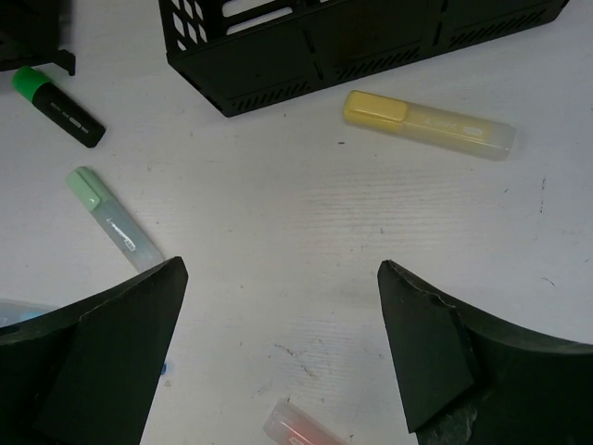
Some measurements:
Planning a pinch grasp: is the yellow highlighter at pixel (428, 123) narrower than the 0.5in finger gap? True or false?
Answer: False.
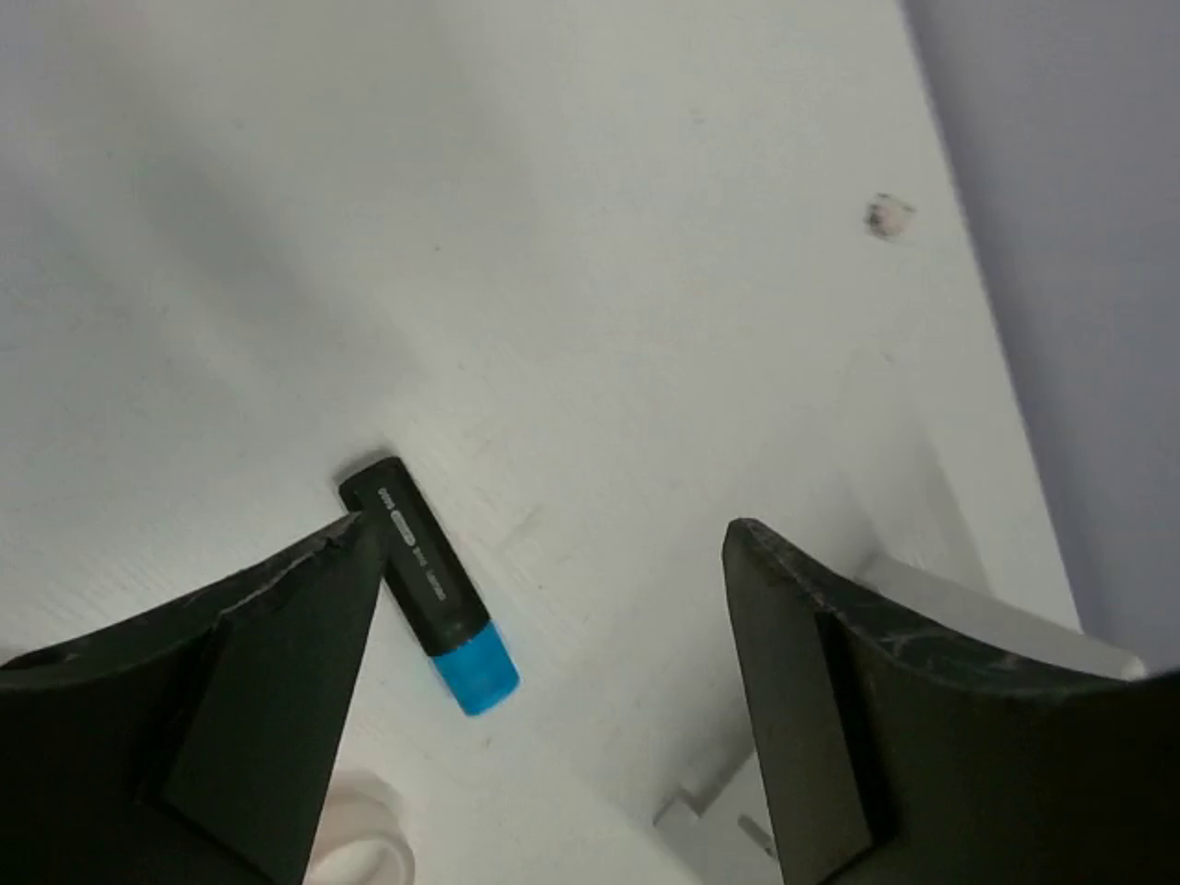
Planning a pinch grasp: is the highlighter at pixel (428, 590) narrower than the 1.5in finger gap? True or false?
Answer: True.
